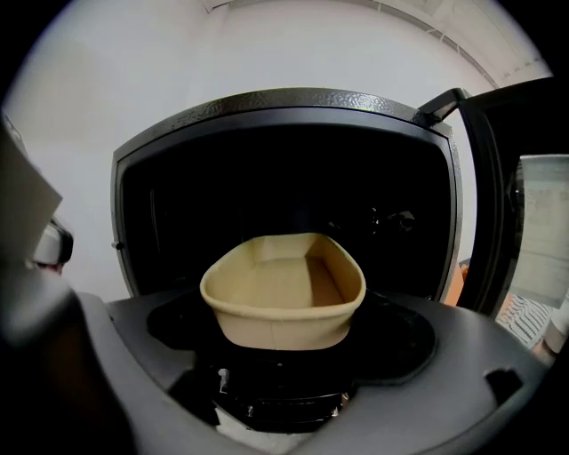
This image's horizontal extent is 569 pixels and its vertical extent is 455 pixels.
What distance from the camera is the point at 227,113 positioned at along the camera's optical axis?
0.073 meters

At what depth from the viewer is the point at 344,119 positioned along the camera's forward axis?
0.071 meters

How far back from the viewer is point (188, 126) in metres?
0.075

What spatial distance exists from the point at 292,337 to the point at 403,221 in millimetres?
148

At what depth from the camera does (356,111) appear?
7.0 centimetres

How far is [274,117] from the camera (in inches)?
2.87

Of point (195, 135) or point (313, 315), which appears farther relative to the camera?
point (195, 135)

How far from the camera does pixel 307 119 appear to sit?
0.238 ft

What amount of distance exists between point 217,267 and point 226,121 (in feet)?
0.347

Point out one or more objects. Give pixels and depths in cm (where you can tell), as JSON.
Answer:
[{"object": "fridge", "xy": [284, 133], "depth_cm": 8.1}, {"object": "container", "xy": [283, 293]}]

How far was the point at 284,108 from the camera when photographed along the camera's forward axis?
7.2 centimetres

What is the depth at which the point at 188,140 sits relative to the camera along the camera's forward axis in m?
0.090

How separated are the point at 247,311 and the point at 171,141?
129mm

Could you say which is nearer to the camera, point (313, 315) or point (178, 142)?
point (313, 315)

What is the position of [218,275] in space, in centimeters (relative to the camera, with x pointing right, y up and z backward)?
(-5.0, -3.9, -9.1)

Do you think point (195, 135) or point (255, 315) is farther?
point (195, 135)

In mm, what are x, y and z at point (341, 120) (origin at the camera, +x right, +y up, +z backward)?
(38, 68, -71)

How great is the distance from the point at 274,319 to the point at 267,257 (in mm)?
121
